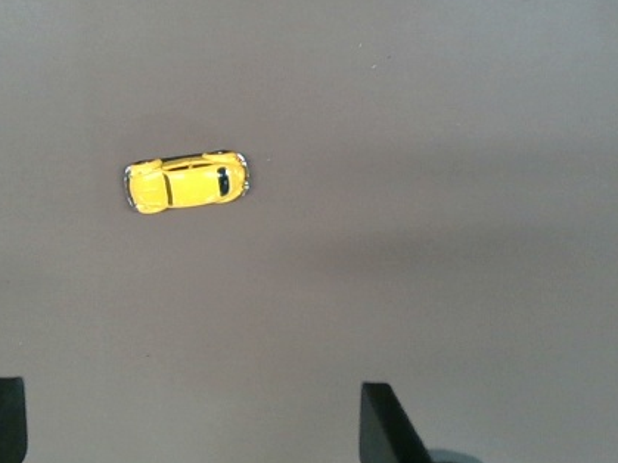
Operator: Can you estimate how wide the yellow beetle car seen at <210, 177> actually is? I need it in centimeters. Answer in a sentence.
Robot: A grasp on the yellow beetle car seen at <210, 177> requires a jaw opening of about 4 centimeters.
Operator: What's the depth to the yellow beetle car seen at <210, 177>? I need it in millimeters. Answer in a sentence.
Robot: The z-distance from the camera to the yellow beetle car seen at <210, 177> is 503 millimeters.
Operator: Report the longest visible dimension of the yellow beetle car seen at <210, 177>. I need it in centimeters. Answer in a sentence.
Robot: Judging from the image, the yellow beetle car seen at <210, 177> is about 11 centimeters long.
